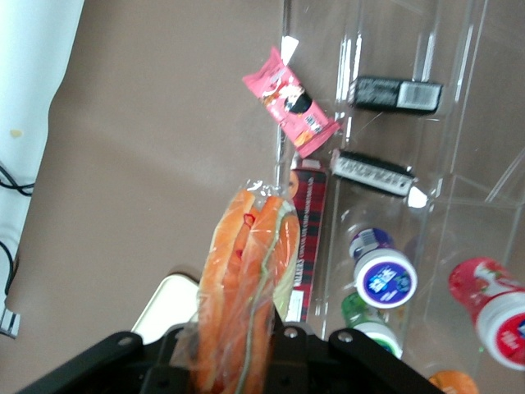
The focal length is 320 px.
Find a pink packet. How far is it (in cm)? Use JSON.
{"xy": [274, 84], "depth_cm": 36.4}
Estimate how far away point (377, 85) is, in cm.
27.8
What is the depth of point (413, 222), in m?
0.440
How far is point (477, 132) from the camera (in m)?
0.402
